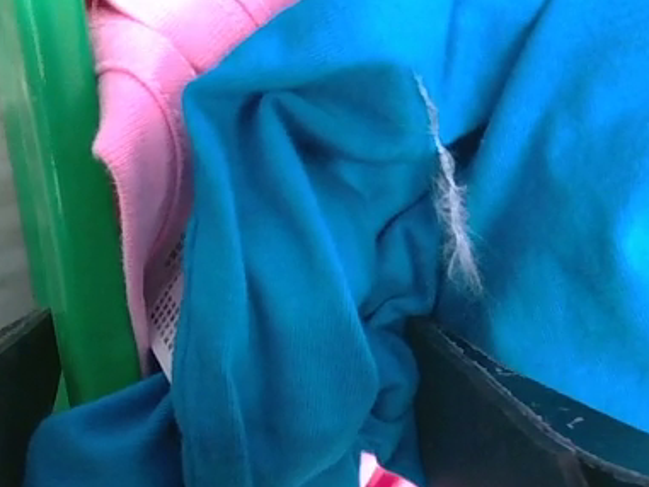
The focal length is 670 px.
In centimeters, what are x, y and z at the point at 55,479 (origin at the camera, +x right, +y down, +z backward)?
(-4.4, 3.9, -10.6)

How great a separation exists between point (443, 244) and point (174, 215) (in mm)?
50

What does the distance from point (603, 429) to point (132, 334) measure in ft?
0.25

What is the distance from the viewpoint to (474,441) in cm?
10.5

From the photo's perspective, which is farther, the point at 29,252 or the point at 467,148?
the point at 29,252

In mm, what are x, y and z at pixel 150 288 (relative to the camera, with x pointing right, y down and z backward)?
(-32, 8, -122)

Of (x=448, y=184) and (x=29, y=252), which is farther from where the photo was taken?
(x=29, y=252)

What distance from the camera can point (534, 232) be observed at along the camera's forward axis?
12.3 cm

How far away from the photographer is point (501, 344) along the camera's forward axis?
125 mm

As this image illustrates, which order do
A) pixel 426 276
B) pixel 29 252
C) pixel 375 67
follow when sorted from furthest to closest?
pixel 29 252 > pixel 426 276 > pixel 375 67

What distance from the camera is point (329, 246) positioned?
4.22 inches

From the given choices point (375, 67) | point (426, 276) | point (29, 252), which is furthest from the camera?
point (29, 252)

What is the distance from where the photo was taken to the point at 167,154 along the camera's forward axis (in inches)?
4.65

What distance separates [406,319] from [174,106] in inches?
2.32

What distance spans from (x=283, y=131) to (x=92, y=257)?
1.58 inches

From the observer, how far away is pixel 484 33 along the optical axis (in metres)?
0.12

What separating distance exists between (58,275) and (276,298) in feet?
0.13

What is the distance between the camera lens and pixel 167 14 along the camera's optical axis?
12.0cm

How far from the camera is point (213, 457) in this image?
10.3 cm

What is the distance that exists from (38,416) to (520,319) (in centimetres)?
9.4

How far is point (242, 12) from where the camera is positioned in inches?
4.87

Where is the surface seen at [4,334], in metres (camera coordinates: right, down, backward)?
(-0.060, 0.017, -0.119)

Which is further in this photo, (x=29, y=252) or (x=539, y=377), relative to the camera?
(x=29, y=252)
